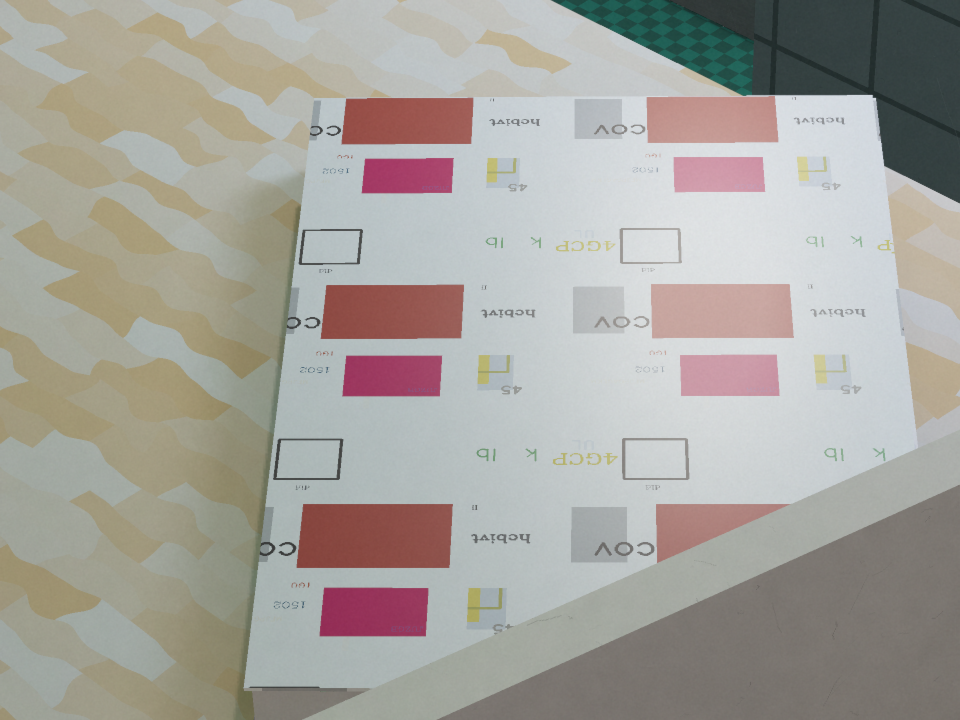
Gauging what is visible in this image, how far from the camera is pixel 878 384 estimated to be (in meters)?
0.77

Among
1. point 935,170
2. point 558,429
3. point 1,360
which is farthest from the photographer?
point 935,170

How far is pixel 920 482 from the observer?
1.966 feet

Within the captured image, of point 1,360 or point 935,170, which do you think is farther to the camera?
point 935,170

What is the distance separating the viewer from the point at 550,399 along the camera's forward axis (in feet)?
2.54

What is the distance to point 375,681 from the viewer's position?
2.294ft

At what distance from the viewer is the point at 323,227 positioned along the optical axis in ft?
2.72

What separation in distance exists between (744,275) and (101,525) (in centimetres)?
17.8

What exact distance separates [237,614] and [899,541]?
8.09 inches

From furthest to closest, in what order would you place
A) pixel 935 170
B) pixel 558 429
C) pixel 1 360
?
1. pixel 935 170
2. pixel 1 360
3. pixel 558 429

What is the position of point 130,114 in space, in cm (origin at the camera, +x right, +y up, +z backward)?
(-10.2, 7.2, -90.9)

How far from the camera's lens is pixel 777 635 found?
59.5cm

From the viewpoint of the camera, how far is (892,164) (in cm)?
136.3

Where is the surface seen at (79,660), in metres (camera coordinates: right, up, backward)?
(-0.095, -0.071, -0.737)

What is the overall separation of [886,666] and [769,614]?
4.2cm

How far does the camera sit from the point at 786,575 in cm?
58.5

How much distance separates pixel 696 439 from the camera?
0.76m

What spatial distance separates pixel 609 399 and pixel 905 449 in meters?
0.07

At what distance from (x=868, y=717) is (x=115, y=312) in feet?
0.94

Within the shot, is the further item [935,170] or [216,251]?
[935,170]

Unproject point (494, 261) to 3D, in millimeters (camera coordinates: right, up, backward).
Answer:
(4, 26, -816)

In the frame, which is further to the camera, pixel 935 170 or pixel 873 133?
pixel 935 170

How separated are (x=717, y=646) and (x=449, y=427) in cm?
19.0
